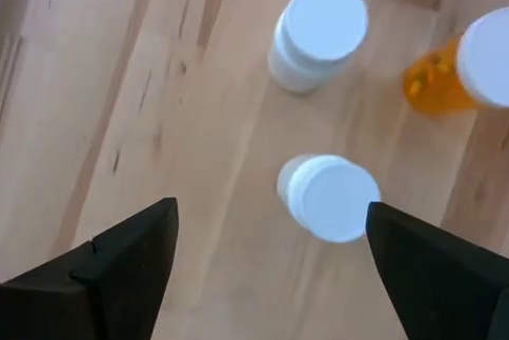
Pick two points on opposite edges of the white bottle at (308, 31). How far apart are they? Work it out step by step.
Physical span ≈ 3.4 cm
Endpoints: (283, 14), (348, 58)
Span in pixels = √((348 - 283)² + (58 - 14)²) = 78 px
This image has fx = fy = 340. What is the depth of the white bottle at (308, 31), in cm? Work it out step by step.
Distance = focal length × physical span / span in pixels = 340 × 3.4 / 78 = 14.8 cm
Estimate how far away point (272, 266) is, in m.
0.22
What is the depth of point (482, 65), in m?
0.15
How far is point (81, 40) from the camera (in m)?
0.21
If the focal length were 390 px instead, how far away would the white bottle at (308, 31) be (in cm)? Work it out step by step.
Distance = focal length × physical span / span in pixels = 390 × 3.4 / 78 = 17.0 cm
